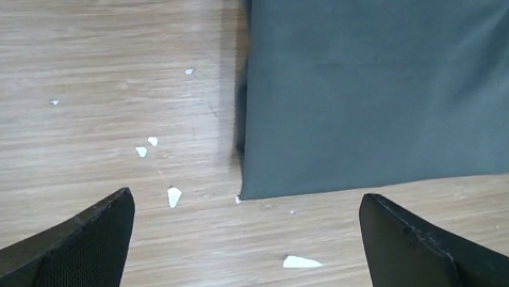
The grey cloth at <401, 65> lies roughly 7.1 inches from the fingertips.
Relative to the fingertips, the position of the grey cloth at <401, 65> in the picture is higher.
